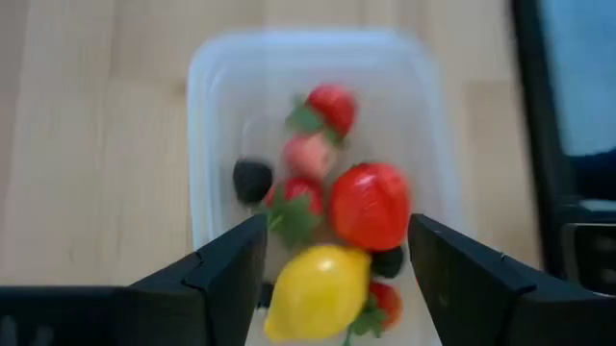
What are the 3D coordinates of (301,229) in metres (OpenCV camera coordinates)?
(-0.005, 0.028, 0.164)

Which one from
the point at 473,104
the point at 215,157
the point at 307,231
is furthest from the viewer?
the point at 473,104

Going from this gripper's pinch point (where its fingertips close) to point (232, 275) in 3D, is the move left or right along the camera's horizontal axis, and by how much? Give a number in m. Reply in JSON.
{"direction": "left", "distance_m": 0.028}

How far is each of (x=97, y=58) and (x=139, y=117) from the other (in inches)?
1.82

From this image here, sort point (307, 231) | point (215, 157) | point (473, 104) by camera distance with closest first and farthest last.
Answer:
point (307, 231), point (215, 157), point (473, 104)

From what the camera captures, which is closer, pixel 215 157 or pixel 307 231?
pixel 307 231

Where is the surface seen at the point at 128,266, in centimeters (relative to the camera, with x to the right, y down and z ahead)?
(-10.4, 5.2, 17.6)

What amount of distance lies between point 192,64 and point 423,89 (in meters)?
0.155

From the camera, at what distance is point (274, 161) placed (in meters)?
0.198

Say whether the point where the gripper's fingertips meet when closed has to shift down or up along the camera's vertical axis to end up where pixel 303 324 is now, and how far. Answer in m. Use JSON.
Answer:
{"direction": "down", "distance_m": 0.047}

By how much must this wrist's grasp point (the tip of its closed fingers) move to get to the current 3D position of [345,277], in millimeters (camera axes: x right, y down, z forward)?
(6, 28, 34)

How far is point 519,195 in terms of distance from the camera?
0.699 ft

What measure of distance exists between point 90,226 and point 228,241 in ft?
0.463

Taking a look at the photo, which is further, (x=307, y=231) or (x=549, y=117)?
(x=549, y=117)

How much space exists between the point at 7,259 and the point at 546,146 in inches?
13.18

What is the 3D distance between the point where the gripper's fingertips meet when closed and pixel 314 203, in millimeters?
56

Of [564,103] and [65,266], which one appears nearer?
[65,266]

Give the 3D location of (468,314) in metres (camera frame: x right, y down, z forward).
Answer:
(0.036, 0.032, 0.071)

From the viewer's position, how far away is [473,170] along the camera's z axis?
0.693 feet

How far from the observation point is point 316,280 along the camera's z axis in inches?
5.48

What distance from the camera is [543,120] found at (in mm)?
214

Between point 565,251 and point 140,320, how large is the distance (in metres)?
0.247

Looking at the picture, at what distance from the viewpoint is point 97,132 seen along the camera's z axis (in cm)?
18.5

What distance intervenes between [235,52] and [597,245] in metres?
0.254

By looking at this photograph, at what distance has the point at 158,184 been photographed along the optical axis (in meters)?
0.186

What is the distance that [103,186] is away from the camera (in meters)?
0.181

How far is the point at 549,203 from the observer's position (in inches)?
8.12
